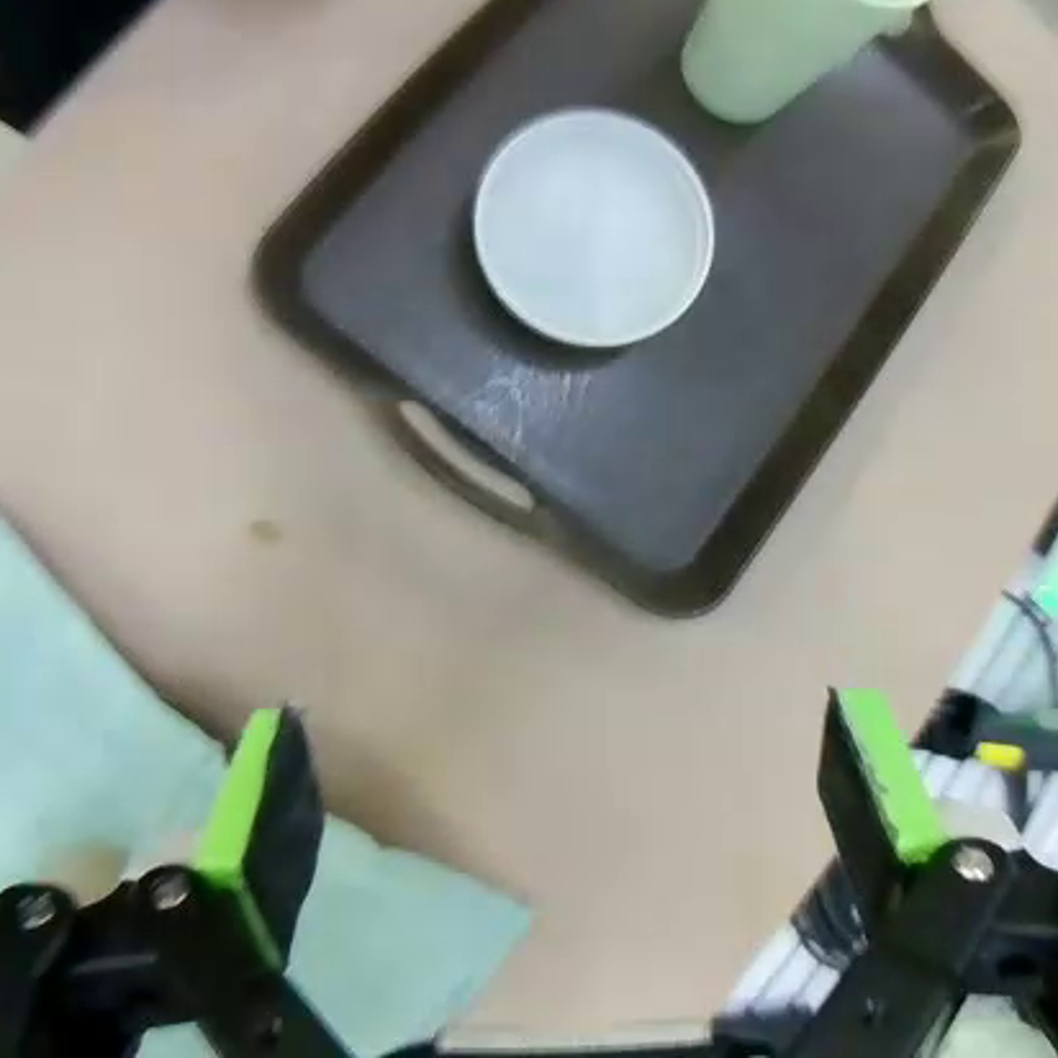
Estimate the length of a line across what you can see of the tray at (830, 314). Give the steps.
Real size ≈ 28.7 cm
Edge pixels: (437, 51), (862, 391)
Size in pixels = √((862 - 437)² + (391 - 51)²) = 544 px
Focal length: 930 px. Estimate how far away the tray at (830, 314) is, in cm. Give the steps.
Distance = focal length · real size / size in pixels = 930 · 28.7 / 544 = 49.1 cm
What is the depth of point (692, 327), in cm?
48.9
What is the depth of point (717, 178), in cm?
49.9
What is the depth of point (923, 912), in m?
0.09
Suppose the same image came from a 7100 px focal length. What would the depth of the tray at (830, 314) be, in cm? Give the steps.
Distance = focal length · real size / size in pixels = 7100 · 28.7 / 544 = 374.6 cm
